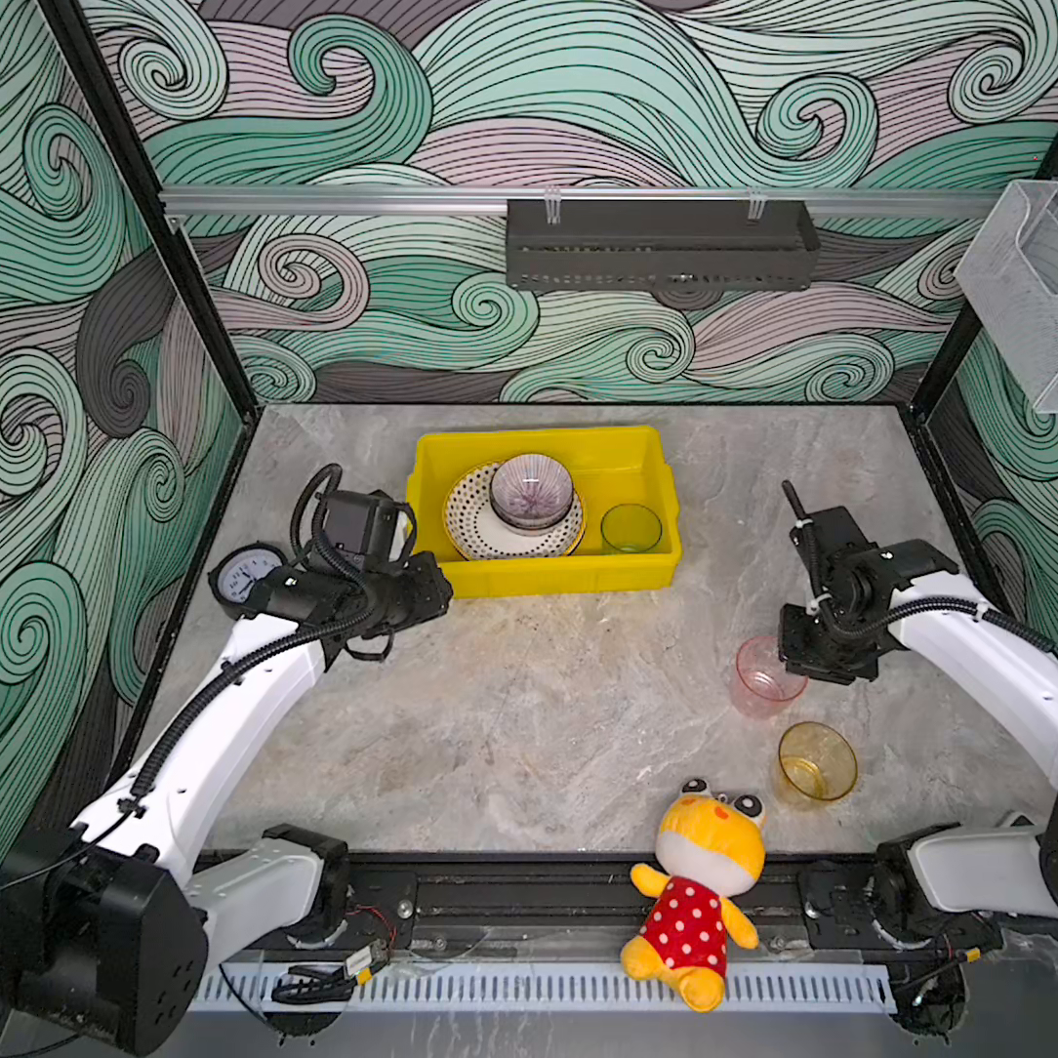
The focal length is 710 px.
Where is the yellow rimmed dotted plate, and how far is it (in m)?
(472, 527), 1.027 m
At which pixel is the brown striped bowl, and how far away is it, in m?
(528, 491), 1.025 m
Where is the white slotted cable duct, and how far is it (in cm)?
(828, 987), 71.0 cm
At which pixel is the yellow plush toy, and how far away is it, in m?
(711, 850), 0.718 m
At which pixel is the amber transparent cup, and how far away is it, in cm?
(817, 769), 83.5 cm
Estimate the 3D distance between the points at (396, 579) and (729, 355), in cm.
74.0
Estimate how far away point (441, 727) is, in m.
0.880
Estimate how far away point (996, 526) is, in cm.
107.8
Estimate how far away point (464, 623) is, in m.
0.972
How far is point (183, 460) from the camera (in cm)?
107.4
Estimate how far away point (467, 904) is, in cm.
76.7
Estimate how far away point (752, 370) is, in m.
1.228
